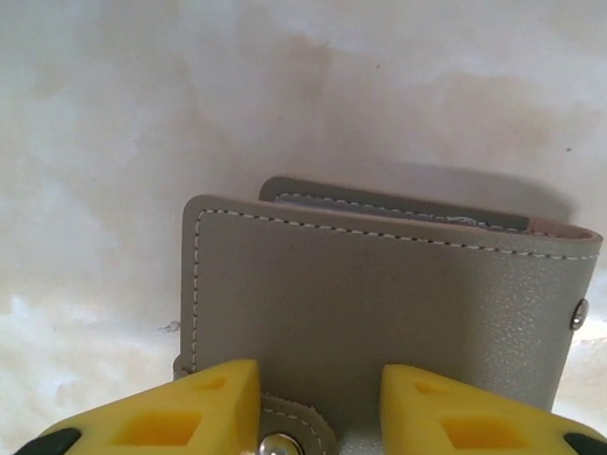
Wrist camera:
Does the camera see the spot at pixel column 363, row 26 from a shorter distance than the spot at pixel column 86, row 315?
Yes

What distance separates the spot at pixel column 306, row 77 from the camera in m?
0.097 m

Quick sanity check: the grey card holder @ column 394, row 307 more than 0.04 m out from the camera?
Yes

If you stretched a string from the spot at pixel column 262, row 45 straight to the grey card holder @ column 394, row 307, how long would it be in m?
0.060 m

